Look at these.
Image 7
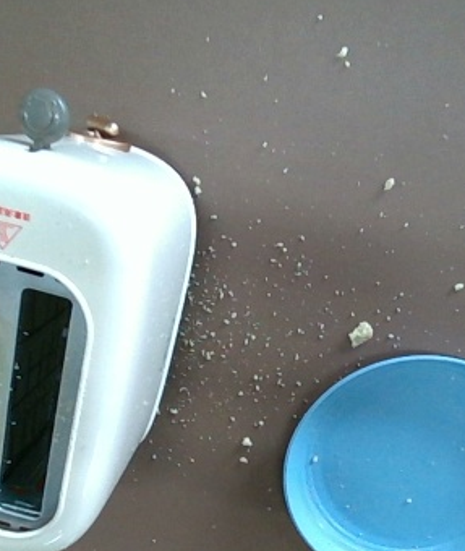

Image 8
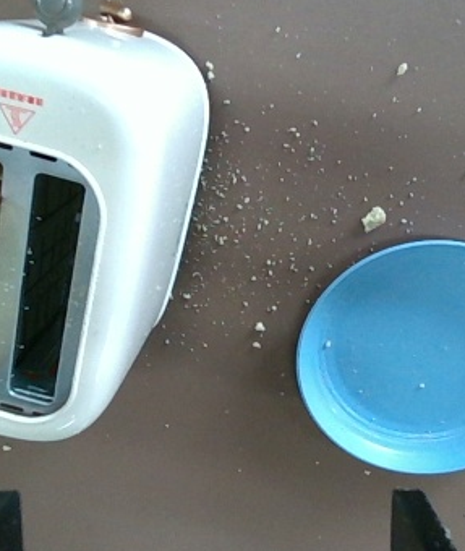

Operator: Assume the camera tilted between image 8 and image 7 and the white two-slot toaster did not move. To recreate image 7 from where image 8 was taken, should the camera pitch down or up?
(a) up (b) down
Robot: (a) up
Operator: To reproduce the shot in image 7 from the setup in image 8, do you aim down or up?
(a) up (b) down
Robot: (a) up
